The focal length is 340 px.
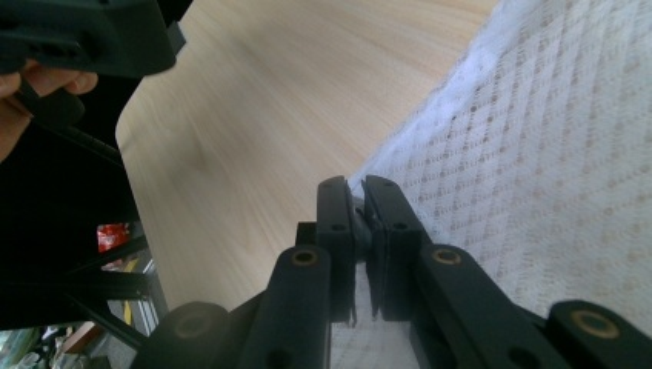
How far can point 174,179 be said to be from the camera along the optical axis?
24.3 cm

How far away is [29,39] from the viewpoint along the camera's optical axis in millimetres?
97

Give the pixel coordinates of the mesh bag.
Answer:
(554,154)

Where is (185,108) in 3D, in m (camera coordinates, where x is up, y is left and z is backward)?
(0.060, 0.110, -0.262)

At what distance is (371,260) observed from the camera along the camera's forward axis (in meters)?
0.085

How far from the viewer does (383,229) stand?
7.6 centimetres

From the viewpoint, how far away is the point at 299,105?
18.5 cm

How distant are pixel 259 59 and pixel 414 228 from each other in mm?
183

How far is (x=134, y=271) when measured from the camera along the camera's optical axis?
1472 millimetres

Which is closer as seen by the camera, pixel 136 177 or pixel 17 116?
pixel 17 116

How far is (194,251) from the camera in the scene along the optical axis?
20.6 cm

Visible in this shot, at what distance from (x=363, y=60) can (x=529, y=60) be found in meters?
0.074

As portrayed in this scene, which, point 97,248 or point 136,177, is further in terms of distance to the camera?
point 97,248

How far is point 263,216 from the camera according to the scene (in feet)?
0.583

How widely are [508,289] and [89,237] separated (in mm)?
1603

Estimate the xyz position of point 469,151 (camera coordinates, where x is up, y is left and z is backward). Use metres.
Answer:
(0.012, -0.053, -0.123)

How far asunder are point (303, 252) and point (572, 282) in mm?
80

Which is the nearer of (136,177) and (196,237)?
(196,237)
